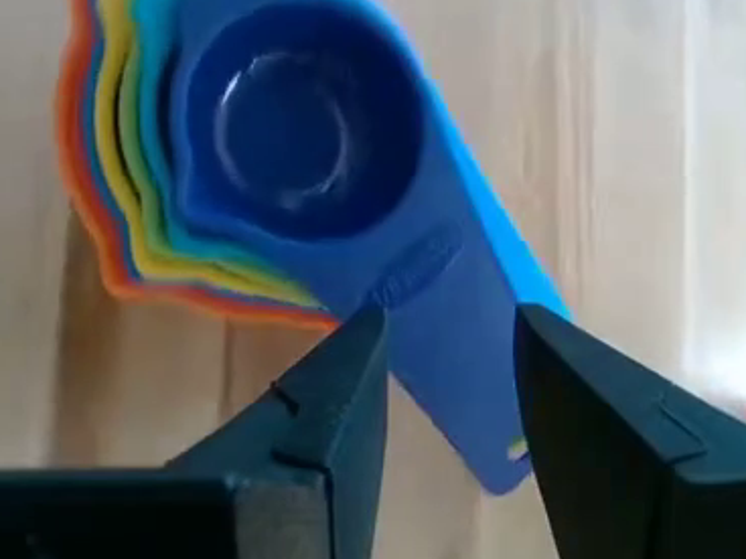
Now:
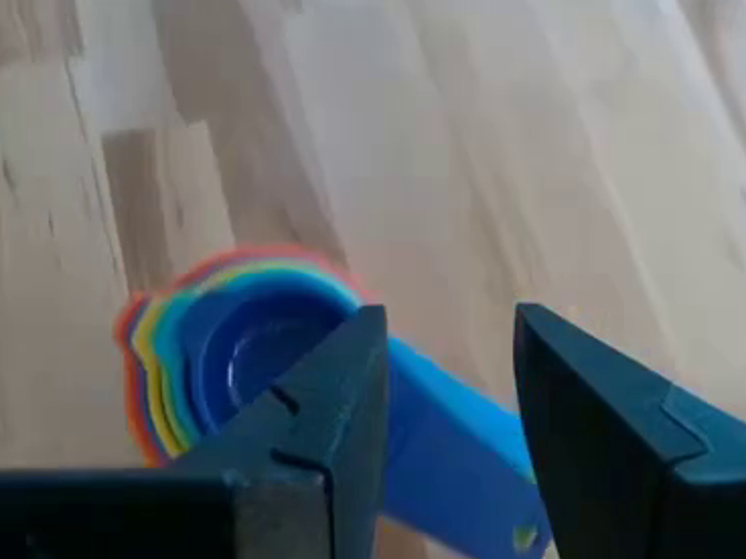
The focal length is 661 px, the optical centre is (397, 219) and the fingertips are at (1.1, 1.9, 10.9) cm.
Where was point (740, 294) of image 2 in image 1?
out of view
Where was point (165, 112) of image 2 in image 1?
out of view
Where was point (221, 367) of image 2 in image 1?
[221, 79]
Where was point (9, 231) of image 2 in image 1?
out of view
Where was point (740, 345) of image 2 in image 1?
out of view
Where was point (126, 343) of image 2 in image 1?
out of view
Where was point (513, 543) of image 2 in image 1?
[505, 450]
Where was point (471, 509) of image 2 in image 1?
[474, 393]
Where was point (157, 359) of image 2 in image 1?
[129, 29]
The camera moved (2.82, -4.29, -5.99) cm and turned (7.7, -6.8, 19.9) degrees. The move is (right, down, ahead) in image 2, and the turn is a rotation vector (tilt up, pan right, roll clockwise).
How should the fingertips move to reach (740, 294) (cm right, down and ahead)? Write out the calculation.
Match in image 1: out of view, so can't triangulate
Estimated depth ≈ 32.1 cm
Right of the camera ≈ 16.8 cm
Down from the camera ≈ 3.7 cm
Offset = (right, down, depth) - fingertips = (16.8, 3.7, 32.1) - (1.1, 1.9, 10.9) = (15.7, 1.8, 21.2) cm
Between the fingers? no
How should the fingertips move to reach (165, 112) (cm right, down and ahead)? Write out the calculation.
Match in image 1: out of view, so can't triangulate
Estimated depth ≈ 28.6 cm
Right of the camera = (x - centre x) × depth / focal length = (165 - 397) × 28.6 / 661 = -10.0 cm
Down from the camera = (y - centre y) × depth / focal length = (112 - 219) × 28.6 / 661 = -4.6 cm
Offset = (right, down, depth) - fingertips = (-10.0, -4.6, 28.6) - (1.1, 1.9, 10.9) = (-11.1, -6.5, 17.7) cm
Between the fingers? no
